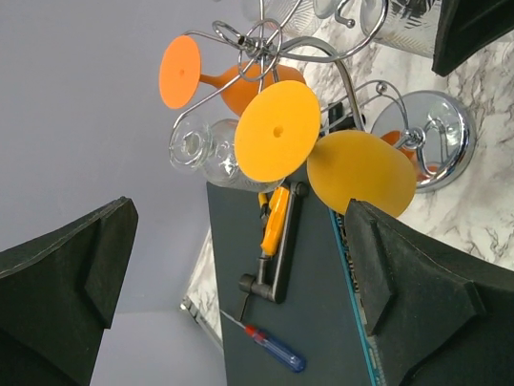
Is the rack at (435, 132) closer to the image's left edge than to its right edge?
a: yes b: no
b
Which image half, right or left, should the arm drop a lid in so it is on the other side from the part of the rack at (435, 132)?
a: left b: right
a
